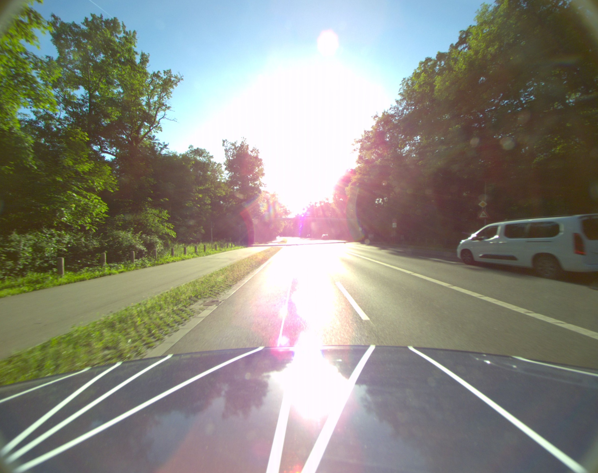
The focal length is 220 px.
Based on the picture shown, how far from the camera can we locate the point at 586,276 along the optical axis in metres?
5.37

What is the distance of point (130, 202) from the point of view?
1679 cm

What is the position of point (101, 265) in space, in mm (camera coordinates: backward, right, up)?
(-9115, -8309, -1225)

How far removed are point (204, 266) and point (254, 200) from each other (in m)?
37.7

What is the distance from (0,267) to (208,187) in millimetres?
45632

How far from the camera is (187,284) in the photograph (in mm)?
7867

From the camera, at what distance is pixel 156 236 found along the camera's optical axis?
50.5 ft

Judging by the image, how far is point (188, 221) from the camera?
23.3 m

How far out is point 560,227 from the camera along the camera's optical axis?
5.94 m

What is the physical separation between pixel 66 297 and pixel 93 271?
122 inches

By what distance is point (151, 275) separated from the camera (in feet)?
31.1

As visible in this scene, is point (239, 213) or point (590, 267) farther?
point (239, 213)

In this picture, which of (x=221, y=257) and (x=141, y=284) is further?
(x=221, y=257)

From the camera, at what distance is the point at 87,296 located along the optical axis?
641cm

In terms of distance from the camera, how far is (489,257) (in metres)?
8.25

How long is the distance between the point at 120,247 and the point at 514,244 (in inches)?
654

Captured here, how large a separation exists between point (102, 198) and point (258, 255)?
39.1 feet

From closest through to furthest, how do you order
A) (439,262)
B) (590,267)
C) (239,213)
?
(590,267)
(439,262)
(239,213)

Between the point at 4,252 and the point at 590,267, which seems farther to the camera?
the point at 4,252

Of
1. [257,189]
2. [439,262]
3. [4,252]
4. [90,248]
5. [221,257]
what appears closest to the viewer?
[4,252]

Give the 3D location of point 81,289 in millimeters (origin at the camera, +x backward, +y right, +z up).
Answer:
(-7172, -7220, -1748)

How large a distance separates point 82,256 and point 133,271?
6.27 feet

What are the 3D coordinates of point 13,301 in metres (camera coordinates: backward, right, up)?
(-5.82, -7.68, -1.75)
